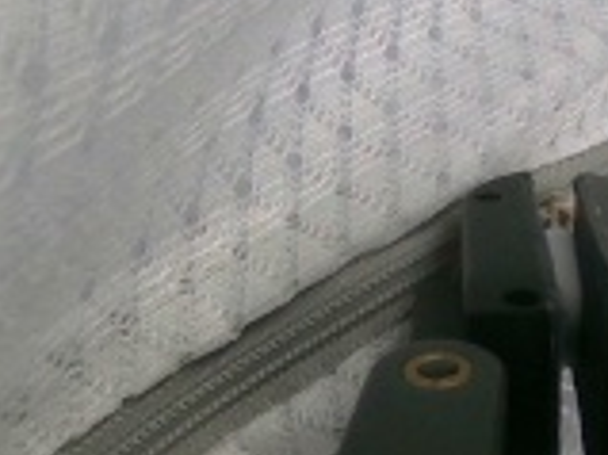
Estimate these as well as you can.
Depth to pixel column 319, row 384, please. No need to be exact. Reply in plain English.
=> The camera is separated from pixel column 319, row 384 by 0.10 metres.
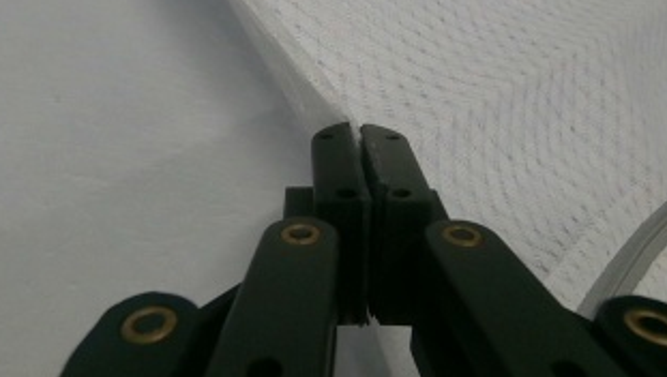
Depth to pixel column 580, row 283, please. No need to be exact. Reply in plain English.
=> The camera is separated from pixel column 580, row 283 by 0.14 metres.
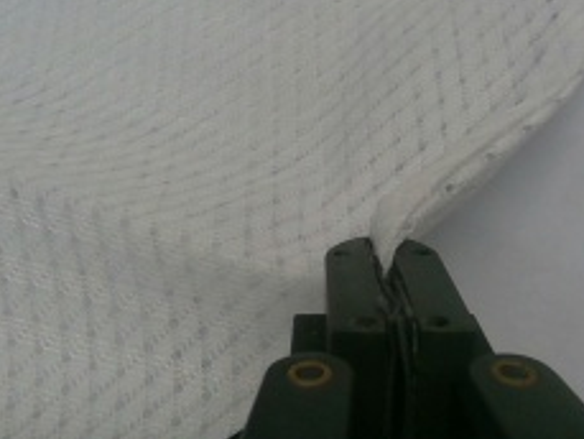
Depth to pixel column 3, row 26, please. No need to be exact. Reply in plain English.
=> The camera is separated from pixel column 3, row 26 by 0.19 metres.
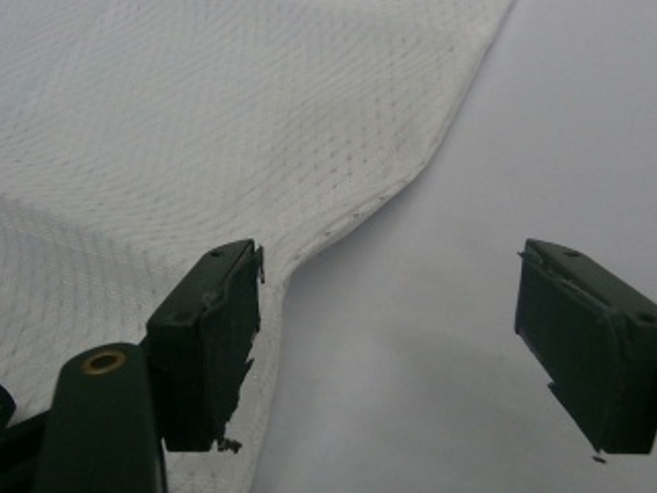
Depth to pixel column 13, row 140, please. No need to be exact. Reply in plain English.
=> The camera is separated from pixel column 13, row 140 by 0.20 metres.
